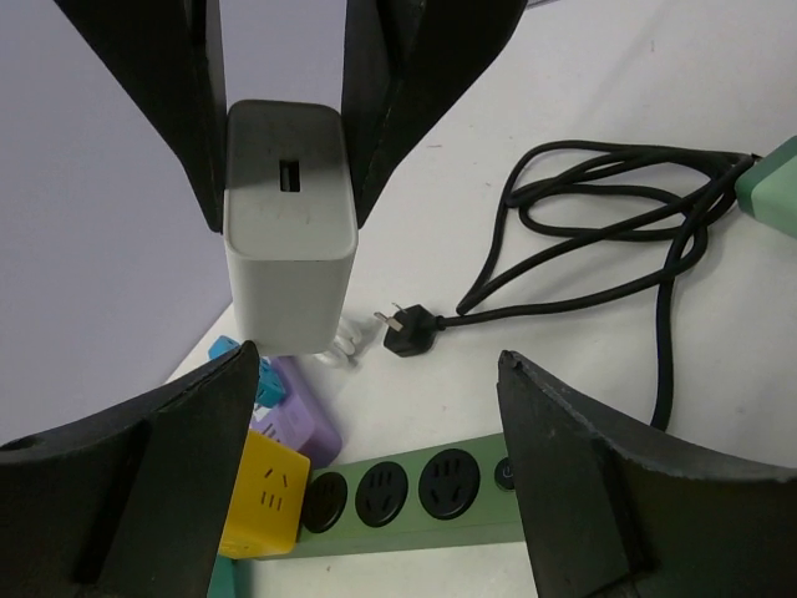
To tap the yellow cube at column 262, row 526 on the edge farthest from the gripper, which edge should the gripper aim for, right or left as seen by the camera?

left

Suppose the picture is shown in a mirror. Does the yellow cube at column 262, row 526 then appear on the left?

no

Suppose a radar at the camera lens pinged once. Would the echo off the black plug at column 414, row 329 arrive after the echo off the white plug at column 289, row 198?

yes

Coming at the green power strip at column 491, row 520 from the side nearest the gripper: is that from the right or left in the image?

left

